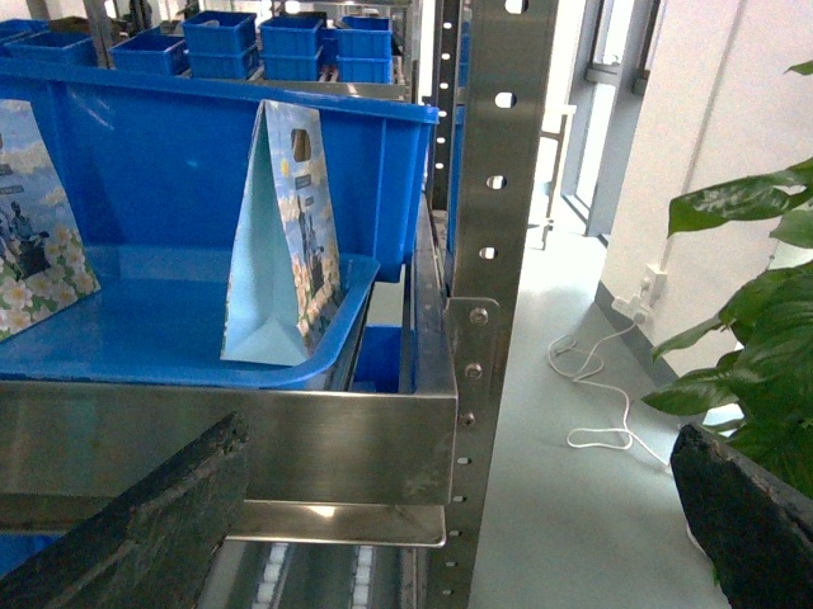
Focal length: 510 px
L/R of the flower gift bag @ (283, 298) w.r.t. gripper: left
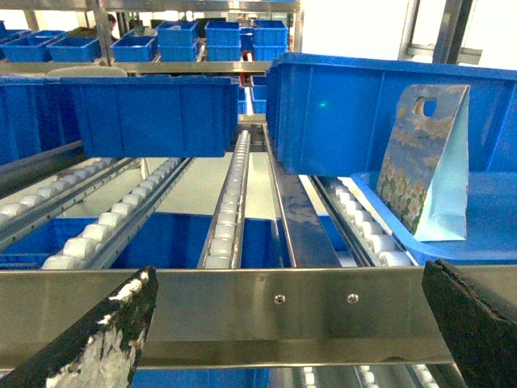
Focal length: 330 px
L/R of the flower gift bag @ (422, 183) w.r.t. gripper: right
